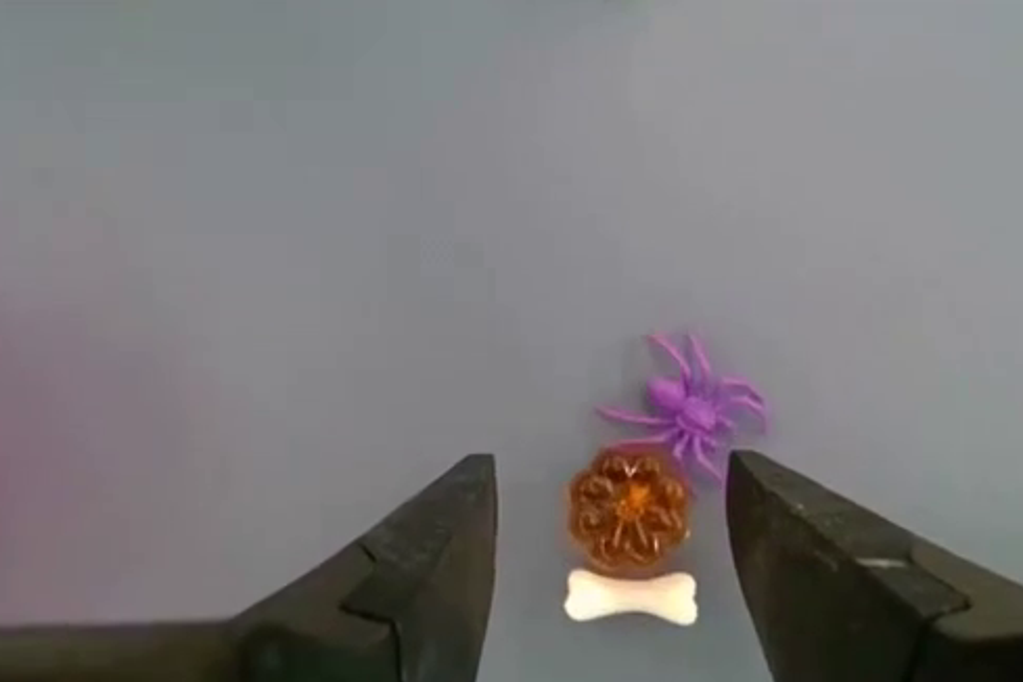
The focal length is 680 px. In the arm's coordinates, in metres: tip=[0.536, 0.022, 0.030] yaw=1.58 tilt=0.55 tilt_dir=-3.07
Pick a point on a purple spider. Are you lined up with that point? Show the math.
Purple spider: at (695, 398)
Where the gripper would land: (611, 492)
Offset right in the image ≈ 0.018 m
Offset up in the image ≈ 0.019 m
Image right, in the arm's axes = (cos(yaw), sin(yaw)) = (cos(1.58), sin(1.58)) = (-0.009, 1.000)
Image up, in the arm's axes = (-sin(yaw), cos(yaw)) = (-1.000, -0.009)
Move = offset right × image right + offset up × image up = 0.018 × (-0.009, 1.000) + 0.019 × (-1.000, -0.009) = (-0.019, 0.018) m
Goal = tip + move = (0.536, 0.022) + (-0.019, 0.018) = (0.517, 0.040) m
Distance to move = √((-0.019)² + 0.018²) = 0.026 m
Lined up (within 0.02 m)? 0.026 ≥ 0.02, so no
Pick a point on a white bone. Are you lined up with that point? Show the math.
White bone: at (603, 597)
Where the gripper would land: (611, 492)
Offset right in the image ≈ -0.001 m
Offset up in the image ≈ -0.020 m
Image right, in the arm's axes = (cos(yaw), sin(yaw)) = (cos(1.58), sin(1.58)) = (-0.009, 1.000)
Image up, in the arm's axes = (-sin(yaw), cos(yaw)) = (-1.000, -0.009)
Move = offset right × image right + offset up × image up = -0.001 × (-0.009, 1.000) + (-0.020) × (-1.000, -0.009) = (0.020, -0.001) m
Goal = tip + move = (0.536, 0.022) + (0.020, -0.001) = (0.556, 0.021) m
Distance to move = √(0.020² + (-0.001)²) = 0.02002 m
Lined up (within 0.02 m)? 0.02002 ≥ 0.02, so no
